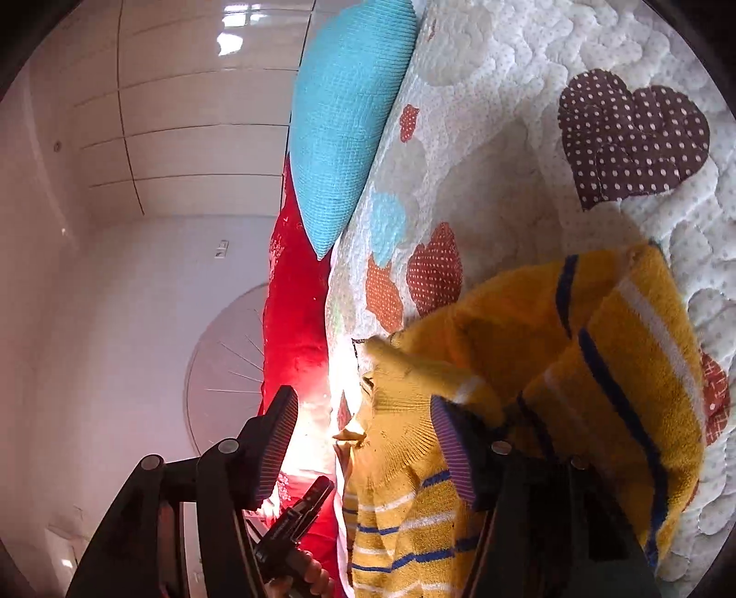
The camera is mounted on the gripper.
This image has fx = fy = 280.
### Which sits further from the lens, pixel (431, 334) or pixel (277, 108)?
pixel (277, 108)

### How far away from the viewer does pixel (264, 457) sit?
7.6cm

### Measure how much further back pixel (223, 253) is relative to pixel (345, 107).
165.3cm

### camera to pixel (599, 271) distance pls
6.9cm

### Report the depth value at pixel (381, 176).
31.2cm

